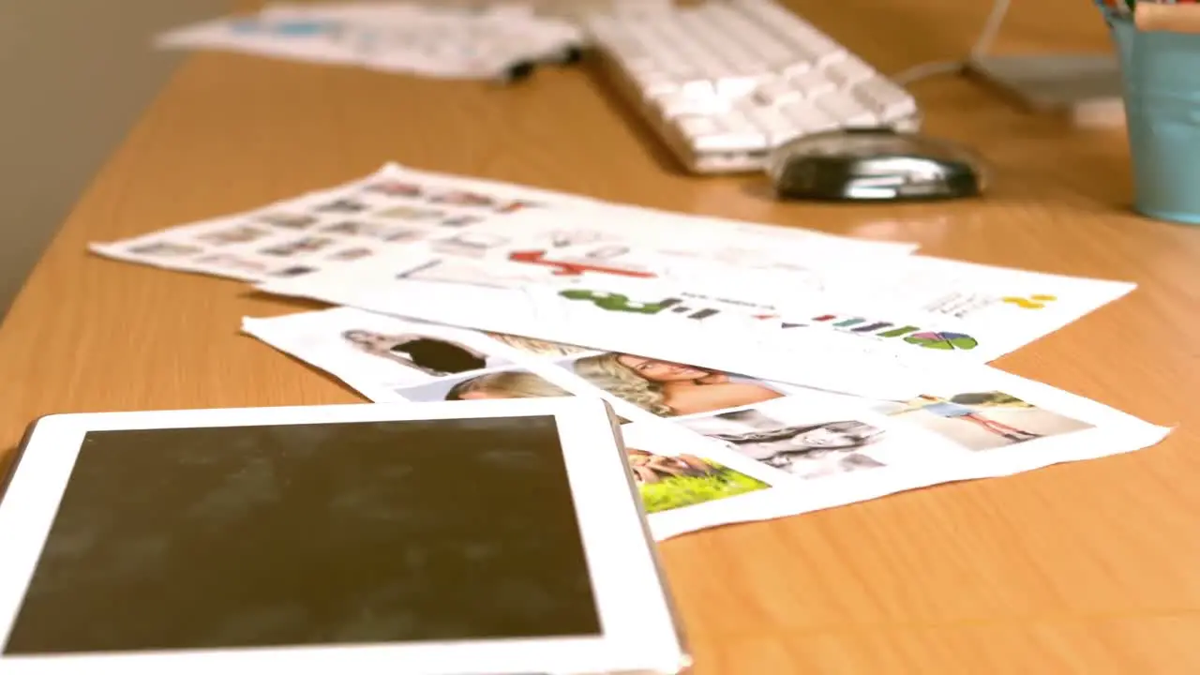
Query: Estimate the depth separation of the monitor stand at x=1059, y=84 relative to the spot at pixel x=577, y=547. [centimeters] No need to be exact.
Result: 50 cm
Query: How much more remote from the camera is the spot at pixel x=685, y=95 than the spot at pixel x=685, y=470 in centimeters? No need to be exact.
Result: 38 cm
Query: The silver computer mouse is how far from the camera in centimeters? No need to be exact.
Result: 90 cm
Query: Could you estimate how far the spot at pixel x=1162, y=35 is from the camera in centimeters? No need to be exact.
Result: 83 cm
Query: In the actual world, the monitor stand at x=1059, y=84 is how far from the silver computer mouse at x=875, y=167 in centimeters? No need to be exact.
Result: 22 cm
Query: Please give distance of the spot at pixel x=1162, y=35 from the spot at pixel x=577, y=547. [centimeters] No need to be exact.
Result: 41 cm
